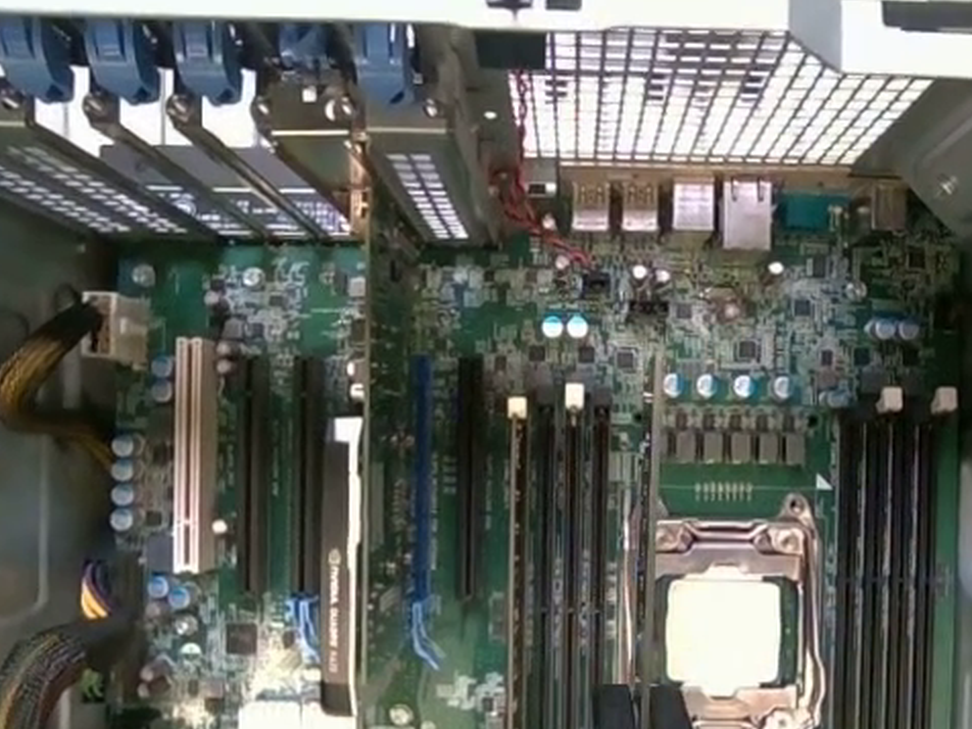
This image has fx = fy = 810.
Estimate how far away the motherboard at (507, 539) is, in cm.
30.8
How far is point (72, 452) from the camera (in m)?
0.286
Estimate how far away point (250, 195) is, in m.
0.250
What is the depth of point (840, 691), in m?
0.305
